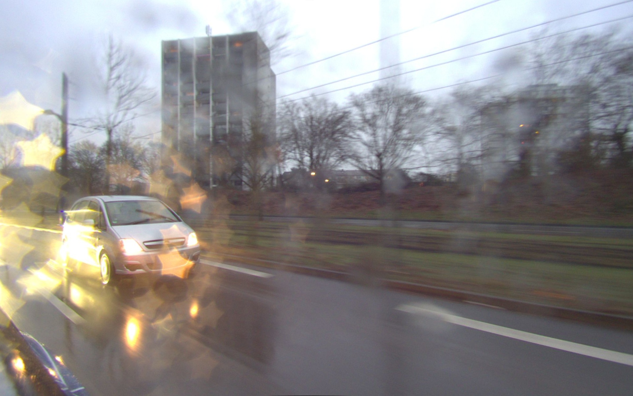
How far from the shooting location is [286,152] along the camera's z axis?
116 ft

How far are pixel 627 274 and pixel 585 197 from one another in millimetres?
21218

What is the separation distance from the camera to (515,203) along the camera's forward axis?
23.8 meters

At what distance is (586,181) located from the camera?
78.0ft

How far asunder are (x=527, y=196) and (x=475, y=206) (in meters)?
3.68

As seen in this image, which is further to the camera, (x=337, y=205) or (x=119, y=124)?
(x=337, y=205)

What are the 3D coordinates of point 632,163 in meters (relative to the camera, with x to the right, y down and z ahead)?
(26.31, -2.66, 27.00)

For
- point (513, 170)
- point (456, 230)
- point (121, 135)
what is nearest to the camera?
point (456, 230)

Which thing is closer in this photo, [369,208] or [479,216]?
[479,216]

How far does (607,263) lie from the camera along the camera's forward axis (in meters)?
6.61

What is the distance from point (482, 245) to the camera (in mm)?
9658

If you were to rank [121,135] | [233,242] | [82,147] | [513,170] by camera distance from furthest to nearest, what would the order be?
[82,147] → [121,135] → [513,170] → [233,242]

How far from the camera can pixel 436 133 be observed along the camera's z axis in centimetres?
2929

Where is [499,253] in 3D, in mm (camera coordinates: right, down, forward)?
(4438, 1309, 7763)

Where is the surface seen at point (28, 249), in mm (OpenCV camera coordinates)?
(-9204, 1677, 10681)

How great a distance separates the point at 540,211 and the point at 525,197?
8.19ft

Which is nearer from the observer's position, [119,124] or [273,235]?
[273,235]

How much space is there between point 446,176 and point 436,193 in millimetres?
7180

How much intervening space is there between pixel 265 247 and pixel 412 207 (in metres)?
20.9

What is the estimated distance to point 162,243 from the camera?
6769 millimetres

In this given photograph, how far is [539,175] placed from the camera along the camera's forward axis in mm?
27814

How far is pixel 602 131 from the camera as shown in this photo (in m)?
25.5

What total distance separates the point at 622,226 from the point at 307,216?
22.1 m
